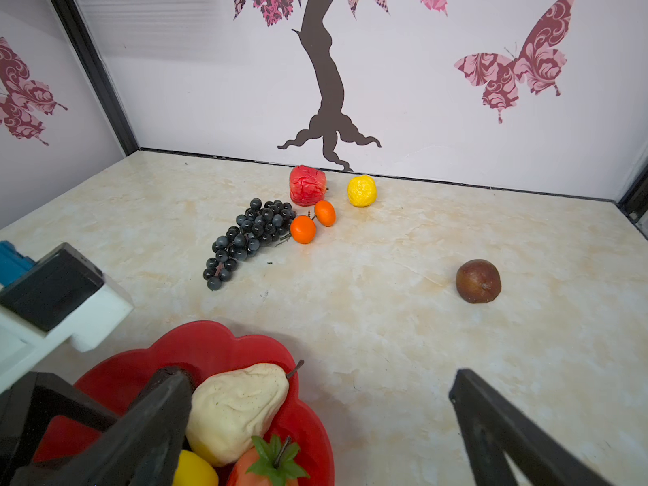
Q: What's the lemon @ (362, 189)'s width? Reply in plain English.
A: The true width of the lemon @ (362, 189) is 5.2 centimeters.
Q: Which has the lower depth value, the bowl or the lemon @ (362, 189)? Reply in plain English.
A: The nearer to the camera, of the bowl and the lemon @ (362, 189), is the bowl.
Q: Roughly how far is the bowl @ (200, 346) from the lemon @ (362, 189) in the actual scene? Reply in plain English.
A: Measured point to point, the bowl @ (200, 346) and the lemon @ (362, 189) are 34.3 centimeters apart.
